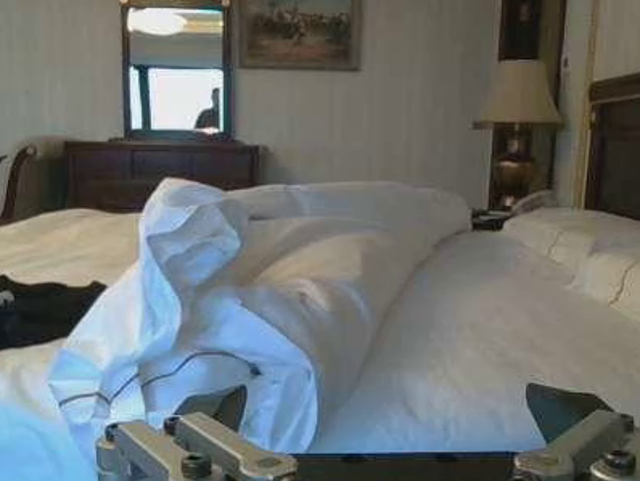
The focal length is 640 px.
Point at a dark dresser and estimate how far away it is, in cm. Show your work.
Pixel: (113, 176)
Opposite edges: (66, 176), (256, 176)
Apparent size = 256 - 66 = 190 px
Physical size ≈ 113.7 cm
Distance = focal length × physical size / apparent size = 640 × 113.7 / 190 = 383.0 cm
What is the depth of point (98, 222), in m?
2.117
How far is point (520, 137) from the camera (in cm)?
307.6
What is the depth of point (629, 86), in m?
2.279
